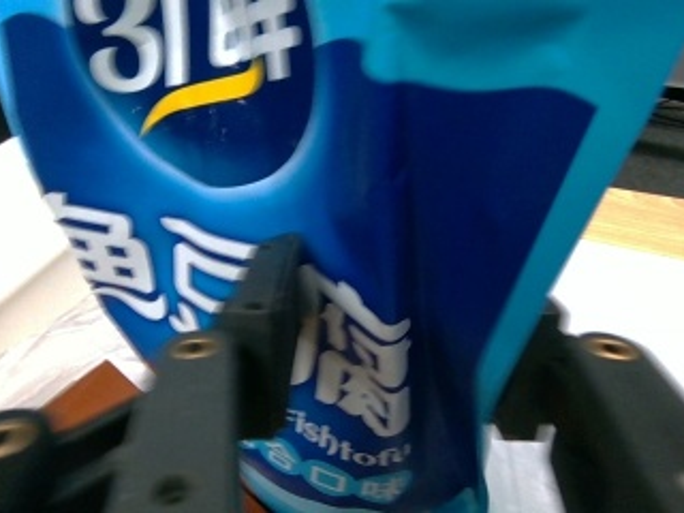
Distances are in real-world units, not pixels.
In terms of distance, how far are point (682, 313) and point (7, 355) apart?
36.0 cm

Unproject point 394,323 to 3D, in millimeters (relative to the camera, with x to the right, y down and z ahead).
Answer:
(9, 12, 85)

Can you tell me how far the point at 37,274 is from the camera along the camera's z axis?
0.765ft

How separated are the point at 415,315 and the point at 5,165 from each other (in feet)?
1.178

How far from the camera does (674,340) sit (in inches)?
10.14

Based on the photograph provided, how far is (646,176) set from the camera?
1.387 m

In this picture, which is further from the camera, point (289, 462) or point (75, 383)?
point (75, 383)

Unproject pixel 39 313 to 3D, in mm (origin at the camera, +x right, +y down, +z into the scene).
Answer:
(-159, 30, 240)

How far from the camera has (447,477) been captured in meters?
0.111

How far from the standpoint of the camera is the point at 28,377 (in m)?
0.203

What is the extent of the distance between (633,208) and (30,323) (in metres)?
0.412

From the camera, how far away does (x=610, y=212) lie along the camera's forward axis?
14.10 inches

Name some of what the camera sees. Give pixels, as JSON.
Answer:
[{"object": "blue fish tofu bag", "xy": [311, 214]}]

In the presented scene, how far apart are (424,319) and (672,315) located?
0.257 meters

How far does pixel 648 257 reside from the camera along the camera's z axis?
0.304 m

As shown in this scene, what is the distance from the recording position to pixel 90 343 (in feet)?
0.743
